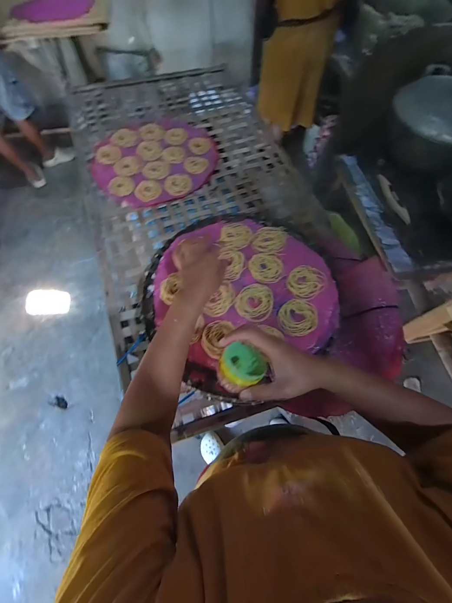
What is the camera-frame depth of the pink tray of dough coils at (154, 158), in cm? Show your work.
Edge pixels: (93, 178), (217, 147)
True size parallel to the image plane ≈ 37.9 cm
Size in the image = sqrt((217 - 93)^2 + (178 - 147)^2) = 128 px
Focal length ≈ 270 px
Depth = focal length * true size / size in the image = 270 * 37.9 / 128 = 79.9 cm
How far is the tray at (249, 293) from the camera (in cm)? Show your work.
Edge pixels: (150, 339), (313, 248)
True size parallel to the image plane ≈ 39.8 cm
Size in the image = sqrt((313 - 150)^2 + (339 - 248)^2) = 187 px
Depth = focal length * true size / size in the image = 270 * 39.8 / 187 = 57.5 cm
